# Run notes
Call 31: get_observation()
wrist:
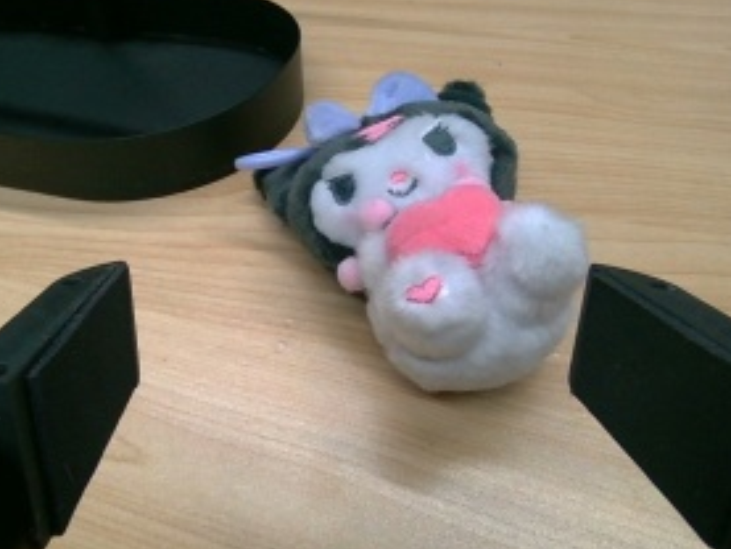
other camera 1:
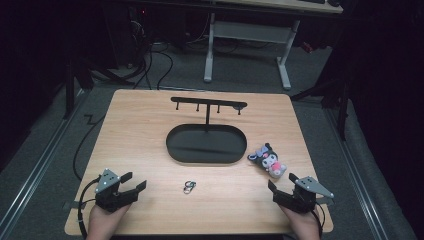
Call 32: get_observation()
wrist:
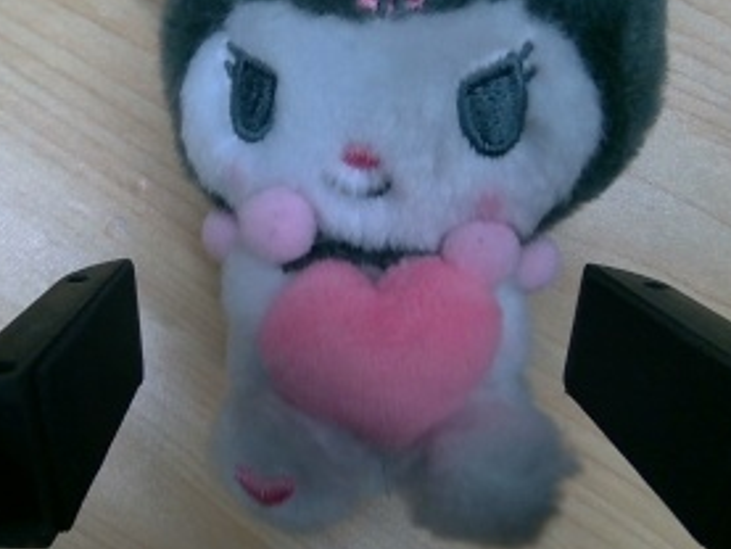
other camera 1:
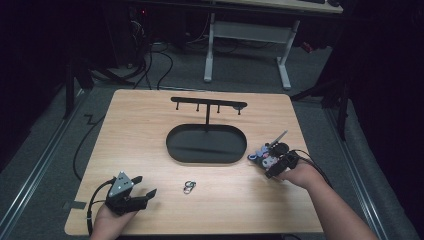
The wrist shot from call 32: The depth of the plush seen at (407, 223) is 3 inches.
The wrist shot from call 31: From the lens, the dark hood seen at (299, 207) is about 7 inches away.
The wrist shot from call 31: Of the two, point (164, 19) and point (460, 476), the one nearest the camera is point (460, 476).
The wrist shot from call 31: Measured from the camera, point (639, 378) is 3 inches away.
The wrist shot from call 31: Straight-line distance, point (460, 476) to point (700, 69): 10 inches.
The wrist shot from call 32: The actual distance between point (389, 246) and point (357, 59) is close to 1 inch.
